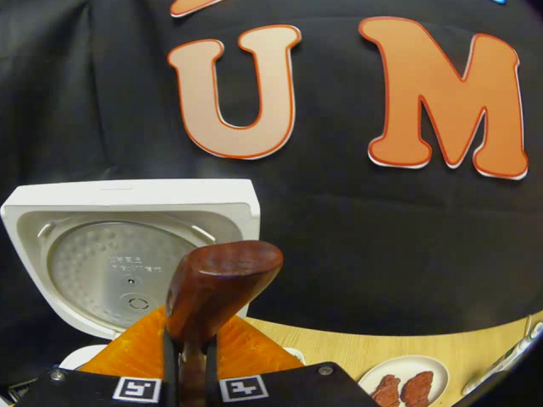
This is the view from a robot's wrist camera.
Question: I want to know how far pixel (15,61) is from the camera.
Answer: approximately 0.396 metres

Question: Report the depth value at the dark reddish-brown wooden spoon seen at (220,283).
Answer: approximately 0.076 metres

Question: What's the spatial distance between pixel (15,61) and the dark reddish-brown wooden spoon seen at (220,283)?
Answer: approximately 0.889 metres

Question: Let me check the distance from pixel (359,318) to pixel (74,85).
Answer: approximately 1.050 metres

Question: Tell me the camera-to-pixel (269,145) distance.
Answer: approximately 0.530 metres

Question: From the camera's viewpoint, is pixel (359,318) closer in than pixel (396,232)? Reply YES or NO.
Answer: NO

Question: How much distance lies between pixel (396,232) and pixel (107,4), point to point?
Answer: approximately 1.016 metres

